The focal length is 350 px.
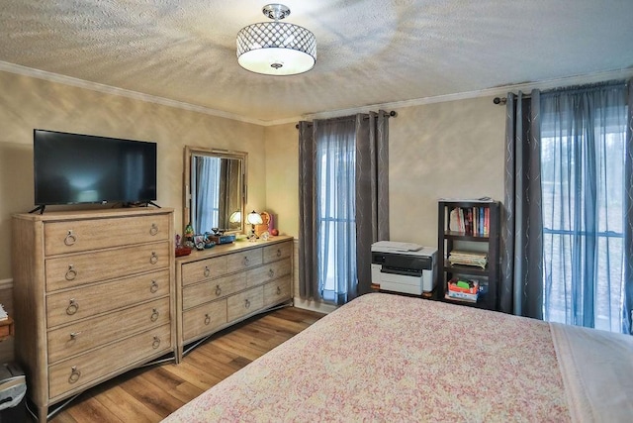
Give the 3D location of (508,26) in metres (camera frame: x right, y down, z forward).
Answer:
(1.04, -1.00, 1.90)

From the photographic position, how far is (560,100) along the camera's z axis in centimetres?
280

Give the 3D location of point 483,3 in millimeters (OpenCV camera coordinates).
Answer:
(790, -984, 1666)

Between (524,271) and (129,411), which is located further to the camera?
(524,271)

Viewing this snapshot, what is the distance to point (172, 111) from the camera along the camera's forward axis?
350 centimetres

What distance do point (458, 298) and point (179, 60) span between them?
288 centimetres

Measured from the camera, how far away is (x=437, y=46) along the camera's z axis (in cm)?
216

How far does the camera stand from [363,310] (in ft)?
7.38

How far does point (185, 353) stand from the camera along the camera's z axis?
3.19 meters

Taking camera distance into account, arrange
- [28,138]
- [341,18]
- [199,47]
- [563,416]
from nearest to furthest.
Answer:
[563,416] → [341,18] → [199,47] → [28,138]

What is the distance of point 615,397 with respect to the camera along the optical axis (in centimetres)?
128

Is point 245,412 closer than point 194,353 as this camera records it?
Yes

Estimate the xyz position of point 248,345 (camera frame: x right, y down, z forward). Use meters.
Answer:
(-0.66, 1.30, 3.42)

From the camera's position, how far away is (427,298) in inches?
124

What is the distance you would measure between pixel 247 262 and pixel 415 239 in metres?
1.78

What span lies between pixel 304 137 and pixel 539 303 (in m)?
2.83

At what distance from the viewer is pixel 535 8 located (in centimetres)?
171

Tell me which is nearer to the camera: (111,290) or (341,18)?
(341,18)

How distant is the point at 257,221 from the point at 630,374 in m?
3.41

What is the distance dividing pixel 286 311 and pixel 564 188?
3109mm

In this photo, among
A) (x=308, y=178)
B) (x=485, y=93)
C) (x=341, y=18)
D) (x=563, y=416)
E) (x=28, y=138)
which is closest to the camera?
(x=563, y=416)

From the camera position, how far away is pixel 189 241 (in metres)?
3.59

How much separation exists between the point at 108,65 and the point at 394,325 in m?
2.60
